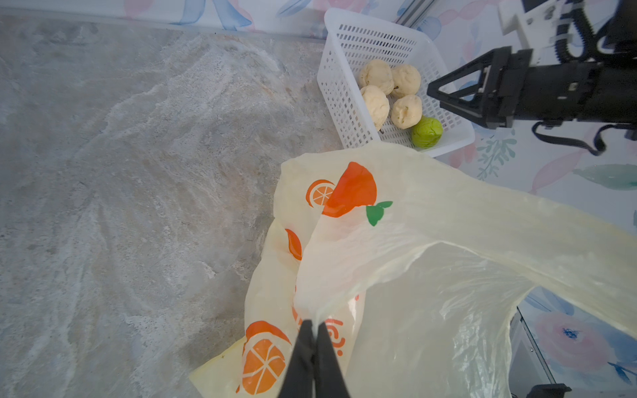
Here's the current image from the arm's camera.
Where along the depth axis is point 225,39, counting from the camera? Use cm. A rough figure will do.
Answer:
37 centimetres
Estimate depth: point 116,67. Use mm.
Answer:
279 millimetres
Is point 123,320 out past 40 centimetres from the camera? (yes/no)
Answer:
no
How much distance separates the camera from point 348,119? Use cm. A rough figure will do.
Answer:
38 centimetres
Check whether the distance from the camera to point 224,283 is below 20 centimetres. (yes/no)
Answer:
no
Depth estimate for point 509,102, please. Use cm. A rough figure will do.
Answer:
26 centimetres
